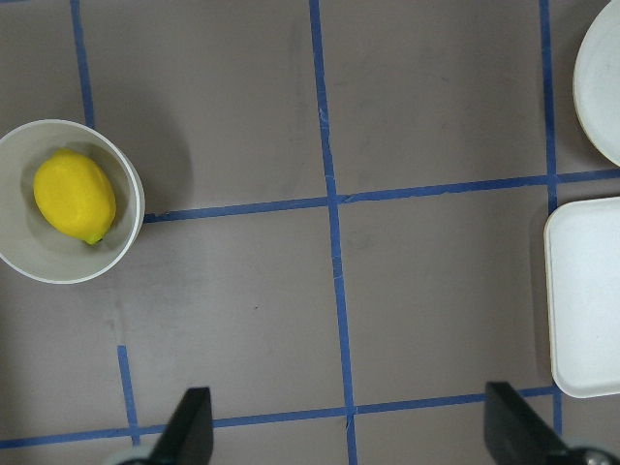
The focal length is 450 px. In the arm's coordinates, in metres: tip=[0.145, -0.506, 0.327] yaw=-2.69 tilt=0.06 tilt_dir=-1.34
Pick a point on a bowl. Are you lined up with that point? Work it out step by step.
Bowl: pixel (44, 254)
Where the gripper would land: (320, 269)
Gap right in the image ≈ -0.276 m
Gap up in the image ≈ 0.027 m
Image right, in the arm's axes = (cos(yaw), sin(yaw)) = (cos(-2.69), sin(-2.69)) = (-0.900, -0.436)
Image up, in the arm's axes = (-sin(yaw), cos(yaw)) = (0.436, -0.900)
Move = gap right × image right + gap up × image up = -0.276 × (-0.900, -0.436) + 0.027 × (0.436, -0.900) = (0.260, 0.096) m
Target = tip + move = (0.145, -0.506) + (0.260, 0.096) = (0.405, -0.410) m
Distance to move = √(0.260² + 0.096²) = 0.277 m
Lined up (within 0.02 m)? 0.277 ≥ 0.02, so no
